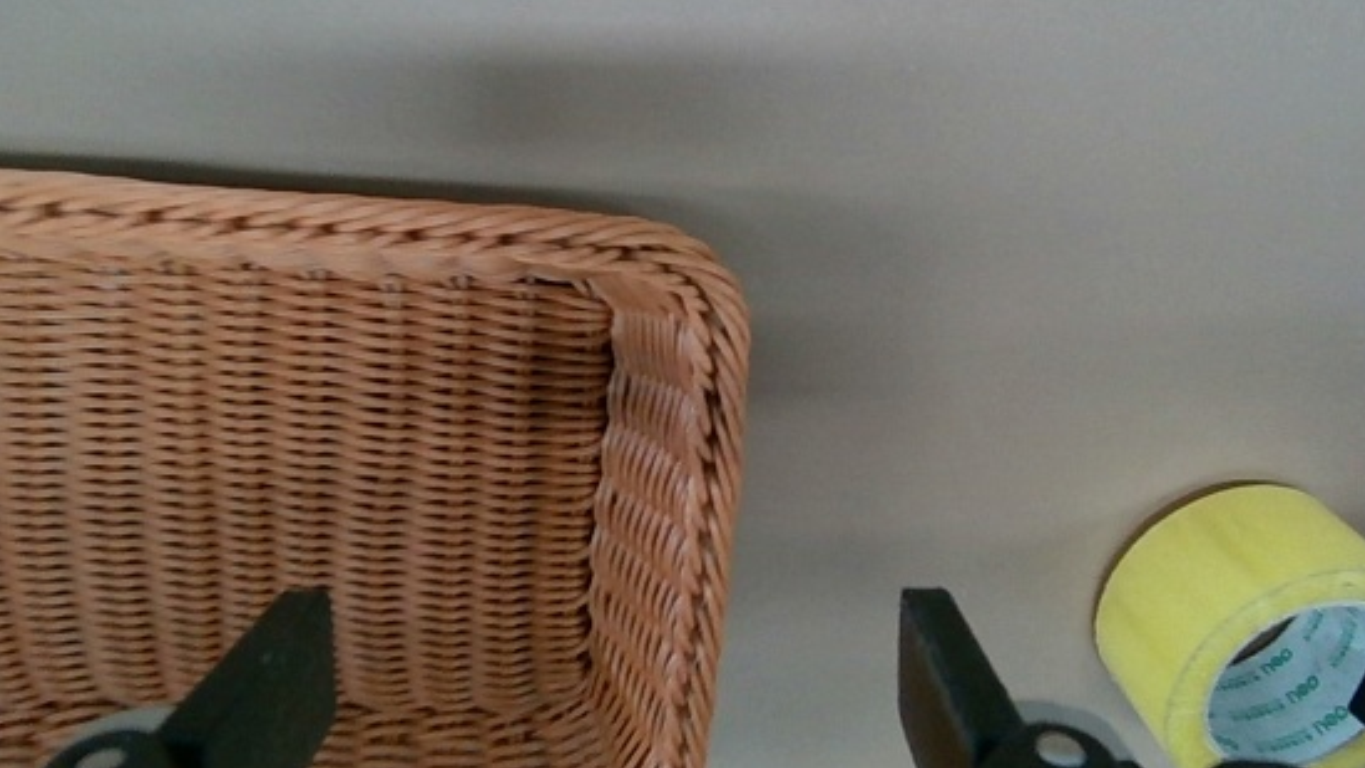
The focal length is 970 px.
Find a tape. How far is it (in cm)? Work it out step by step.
Pixel: (1249, 610)
Edge pixels: (1167, 749), (1355, 534)
Size in the image = √((1355 − 1167)² + (749 − 534)²) = 286 px
Physical size ≈ 10.5 cm
Distance = focal length × physical size ÷ size in the image = 970 × 10.5 ÷ 286 = 35.6 cm
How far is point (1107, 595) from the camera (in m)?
0.380
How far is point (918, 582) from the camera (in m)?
0.373
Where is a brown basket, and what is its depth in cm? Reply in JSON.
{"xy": [170, 403], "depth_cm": 31.0}
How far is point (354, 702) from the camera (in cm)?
35.3
